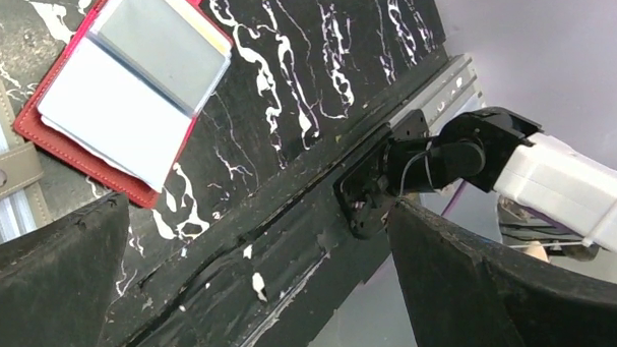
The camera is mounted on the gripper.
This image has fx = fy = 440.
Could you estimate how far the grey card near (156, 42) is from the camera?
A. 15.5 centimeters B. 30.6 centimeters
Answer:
B
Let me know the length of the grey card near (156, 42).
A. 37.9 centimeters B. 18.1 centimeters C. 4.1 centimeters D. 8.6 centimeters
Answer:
D
